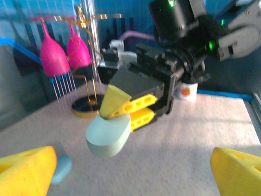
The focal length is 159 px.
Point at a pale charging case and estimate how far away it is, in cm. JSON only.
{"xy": [108, 136], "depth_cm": 15.4}
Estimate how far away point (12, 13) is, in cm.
48.2
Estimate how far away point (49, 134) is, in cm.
46.3
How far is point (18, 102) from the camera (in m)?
0.531
